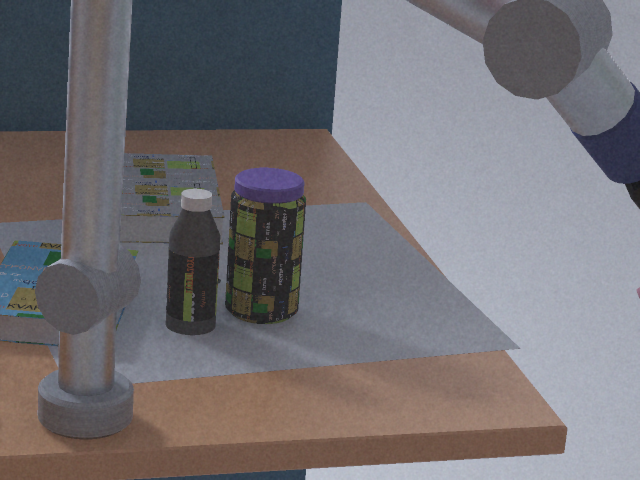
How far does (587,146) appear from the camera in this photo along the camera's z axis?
1136 millimetres

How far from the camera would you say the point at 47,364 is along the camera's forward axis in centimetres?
163.3

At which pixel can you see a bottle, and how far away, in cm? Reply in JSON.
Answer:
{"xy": [193, 266], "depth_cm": 169.1}

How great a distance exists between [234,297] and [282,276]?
0.06 meters

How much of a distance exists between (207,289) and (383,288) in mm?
240

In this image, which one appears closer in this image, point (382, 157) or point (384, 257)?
point (384, 257)

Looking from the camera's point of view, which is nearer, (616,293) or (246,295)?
(246,295)

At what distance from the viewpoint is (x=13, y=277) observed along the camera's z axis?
1.75 meters

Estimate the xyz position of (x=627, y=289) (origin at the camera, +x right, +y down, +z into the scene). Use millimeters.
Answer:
(696, 112, 3917)

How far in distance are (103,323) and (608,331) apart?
7.707 ft

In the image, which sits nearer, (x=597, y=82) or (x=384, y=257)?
(x=597, y=82)

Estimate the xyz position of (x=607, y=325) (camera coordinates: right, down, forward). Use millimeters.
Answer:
(617, 184, 3716)

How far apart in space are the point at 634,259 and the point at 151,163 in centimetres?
221.9

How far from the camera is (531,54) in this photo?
3.490 feet

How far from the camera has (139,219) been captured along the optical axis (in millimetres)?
1932

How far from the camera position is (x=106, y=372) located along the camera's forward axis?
1502 mm

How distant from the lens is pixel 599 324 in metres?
3.72

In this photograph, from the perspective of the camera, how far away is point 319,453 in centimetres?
153.5
